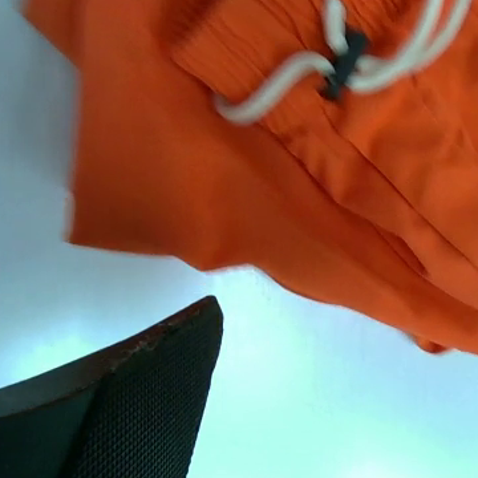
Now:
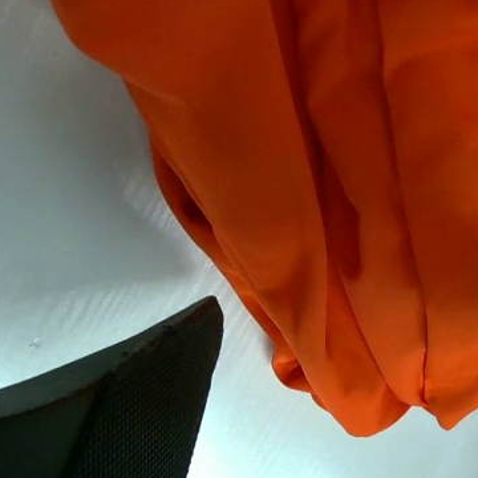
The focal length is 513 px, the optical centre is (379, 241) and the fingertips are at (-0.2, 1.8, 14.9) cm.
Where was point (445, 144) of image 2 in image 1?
[425, 168]
